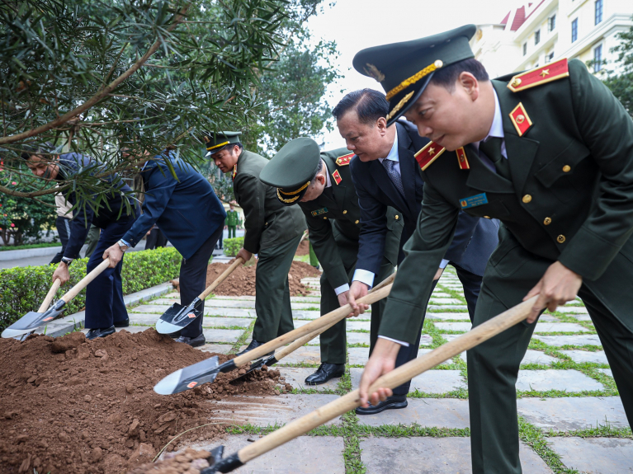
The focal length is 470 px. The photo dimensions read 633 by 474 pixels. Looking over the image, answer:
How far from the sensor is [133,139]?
2.29 m

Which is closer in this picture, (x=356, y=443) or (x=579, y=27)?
(x=356, y=443)

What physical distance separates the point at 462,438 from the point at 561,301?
130 centimetres

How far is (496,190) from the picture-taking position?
1769 millimetres

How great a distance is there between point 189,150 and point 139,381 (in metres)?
1.64

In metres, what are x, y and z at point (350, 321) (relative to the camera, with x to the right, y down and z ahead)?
(0.43, 1.06, 5.88)

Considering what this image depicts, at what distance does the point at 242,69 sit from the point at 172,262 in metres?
6.87

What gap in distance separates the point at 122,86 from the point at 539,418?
2.96 meters

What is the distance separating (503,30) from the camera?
1945 inches

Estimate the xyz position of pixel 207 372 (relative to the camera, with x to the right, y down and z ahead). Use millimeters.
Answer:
(-589, 731, 2515)

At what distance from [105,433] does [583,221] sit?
8.12ft

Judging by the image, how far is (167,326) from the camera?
3.86 m

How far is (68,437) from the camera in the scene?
2.30m

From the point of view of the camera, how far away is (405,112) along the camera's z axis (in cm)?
168

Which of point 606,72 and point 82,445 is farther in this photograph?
point 606,72

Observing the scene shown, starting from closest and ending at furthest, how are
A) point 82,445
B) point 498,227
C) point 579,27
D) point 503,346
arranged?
point 503,346 < point 82,445 < point 498,227 < point 579,27

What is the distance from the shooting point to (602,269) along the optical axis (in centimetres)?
160

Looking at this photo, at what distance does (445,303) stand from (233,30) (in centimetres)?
569

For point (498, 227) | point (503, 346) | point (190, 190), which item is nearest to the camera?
point (503, 346)

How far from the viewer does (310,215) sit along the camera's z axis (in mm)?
3552

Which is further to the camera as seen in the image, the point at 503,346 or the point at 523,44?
the point at 523,44

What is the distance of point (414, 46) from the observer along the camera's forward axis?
5.55 feet

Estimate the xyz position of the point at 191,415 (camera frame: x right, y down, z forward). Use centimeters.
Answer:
(-74, 105, 275)
